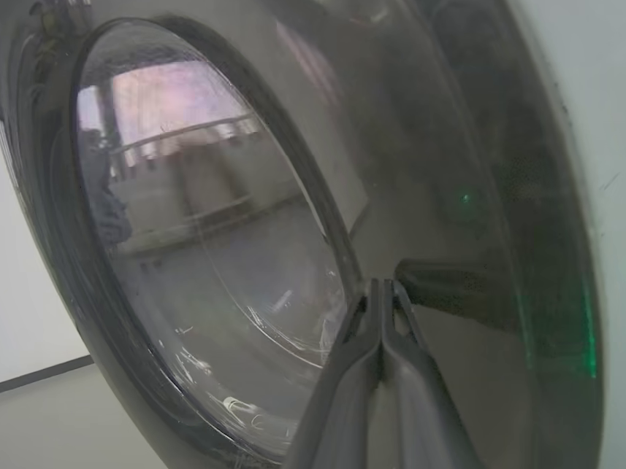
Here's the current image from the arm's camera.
Q1. How far away does the point at (95, 444) sit from the point where this was shot?
Options: 134.1 cm | 89.9 cm
A1. 89.9 cm

Q2. Estimate how far from the lens the point at (50, 447) is.
Options: 93.5 cm | 47.0 cm
A2. 93.5 cm

Q3. How far is the point at (128, 465) to the point at (128, 456)?
Options: 6.8 cm | 1.9 cm | 1.0 cm | 3.6 cm
A3. 3.6 cm

